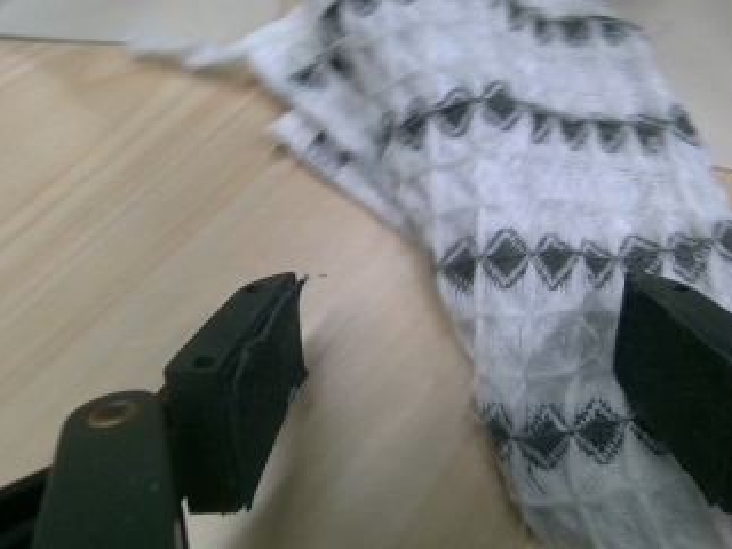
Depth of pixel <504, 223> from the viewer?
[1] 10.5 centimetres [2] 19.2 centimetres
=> [1]
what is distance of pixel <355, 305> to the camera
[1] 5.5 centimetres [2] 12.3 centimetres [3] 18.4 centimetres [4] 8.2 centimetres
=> [2]
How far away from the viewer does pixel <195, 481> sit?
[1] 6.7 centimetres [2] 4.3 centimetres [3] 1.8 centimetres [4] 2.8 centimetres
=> [1]
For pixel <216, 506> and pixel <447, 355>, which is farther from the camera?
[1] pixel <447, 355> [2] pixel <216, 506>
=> [1]
